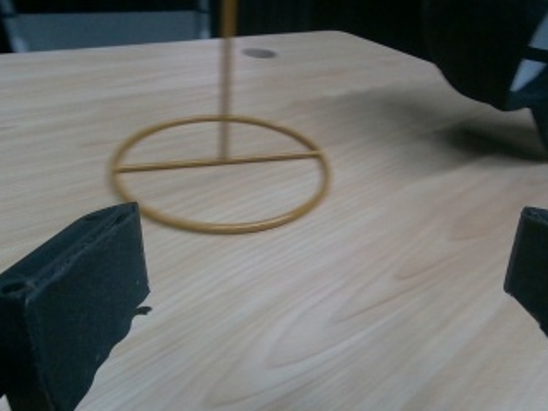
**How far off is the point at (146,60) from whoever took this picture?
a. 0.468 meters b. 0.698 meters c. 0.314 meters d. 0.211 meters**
a

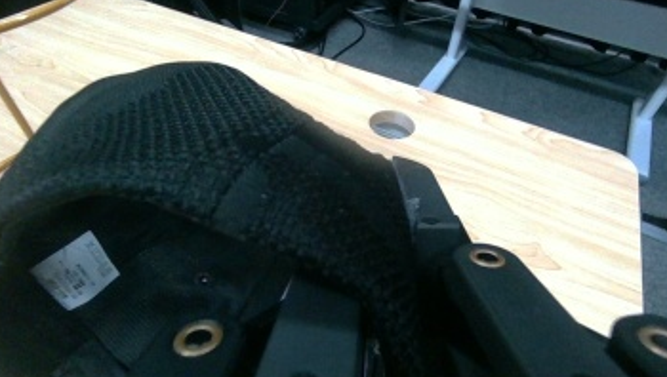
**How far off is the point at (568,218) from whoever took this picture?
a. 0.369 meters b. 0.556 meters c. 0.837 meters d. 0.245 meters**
a

